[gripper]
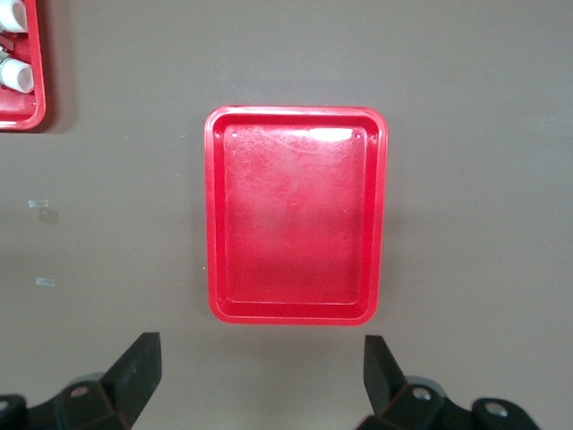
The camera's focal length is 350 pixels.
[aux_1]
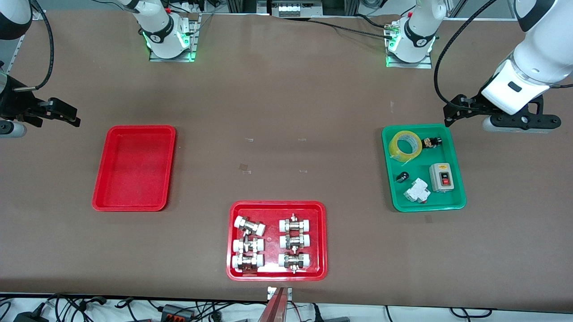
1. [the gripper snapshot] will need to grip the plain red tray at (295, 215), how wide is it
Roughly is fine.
About 10 in.
